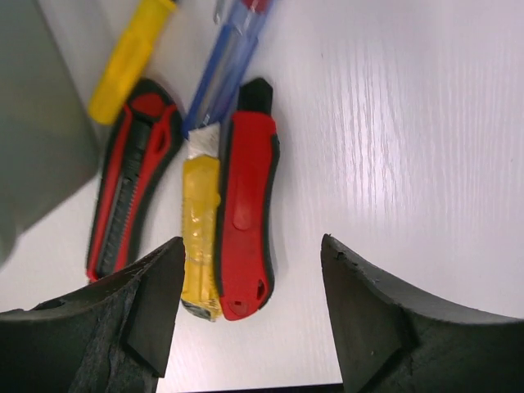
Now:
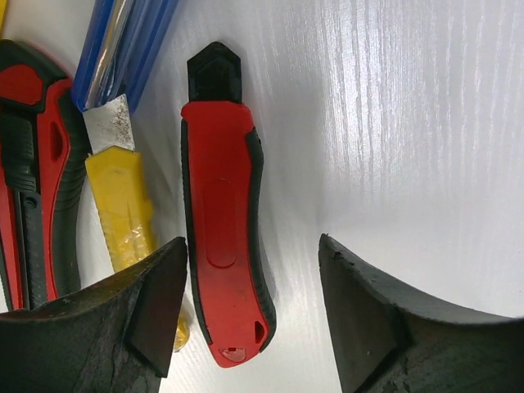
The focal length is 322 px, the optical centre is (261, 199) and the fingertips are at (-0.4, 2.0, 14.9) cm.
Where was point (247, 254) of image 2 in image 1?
[260, 222]
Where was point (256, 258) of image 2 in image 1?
[266, 226]
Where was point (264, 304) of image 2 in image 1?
[267, 265]
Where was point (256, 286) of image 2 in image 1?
[264, 249]
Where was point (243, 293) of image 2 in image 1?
[253, 254]
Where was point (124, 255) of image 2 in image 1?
[194, 230]
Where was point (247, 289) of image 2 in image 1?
[257, 251]
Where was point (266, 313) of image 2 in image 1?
[268, 274]
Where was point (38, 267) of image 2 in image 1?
[117, 231]
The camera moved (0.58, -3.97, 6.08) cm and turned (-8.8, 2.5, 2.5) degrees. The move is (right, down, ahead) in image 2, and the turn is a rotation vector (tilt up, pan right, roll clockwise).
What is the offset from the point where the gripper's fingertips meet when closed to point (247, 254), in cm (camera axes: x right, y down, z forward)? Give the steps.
Match in image 1: (260, 222)
Lens distortion: small
Without the rotation = (260, 222) rotated by (8.8, -2.5, -2.5) degrees = (246, 173)
Disparity in y = 173 - 254 = -81 px
Pixels from centre = 173 - 199 = -26 px
Depth = (focal length * move down - pixels from centre * move ahead) / disparity = (322 * (-3.97) - (-26) * 6.08) / (-81) = (-1278.34 - (-158.08)) / (-81) = -1120.26 / (-81) = 13.8 cm
Right of the camera = (x - centre x) * depth / focal length = (247 - 261) * 13.8 / 322 = -0.6 cm
Down from the camera = (y - centre y) * depth / focal length = (254 - 199) * 13.8 / 322 = 2.4 cm
Offset = (right, down, depth) - fingertips = (-0.6, 2.4, 13.8) - (-0.4, 2.0, 14.9) = (-0.2, 0.4, -1.1) cm
Would the fingertips close on that exact spot? yes
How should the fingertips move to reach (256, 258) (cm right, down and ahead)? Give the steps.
Match in image 1: (266, 226)
Lens distortion: small
Without the rotation = (266, 226) rotated by (8.8, -2.5, -2.5) degrees = (252, 177)
Disparity in y = 177 - 258 = -81 px
Pixels from centre = 177 - 199 = -22 px
Depth = (focal length * move down - pixels from centre * move ahead) / disparity = (322 * (-3.97) - (-22) * 6.08) / (-81) = (-1278.34 - (-133.76)) / (-81) = -1144.58 / (-81) = 14.1 cm
Right of the camera = (x - centre x) * depth / focal length = (256 - 261) * 14.1 / 322 = -0.2 cm
Down from the camera = (y - centre y) * depth / focal length = (258 - 199) * 14.1 / 322 = 2.6 cm
Offset = (right, down, depth) - fingertips = (-0.2, 2.6, 14.1) - (-0.4, 2.0, 14.9) = (0.2, 0.6, -0.8) cm
Would the fingertips close on that exact spot? yes
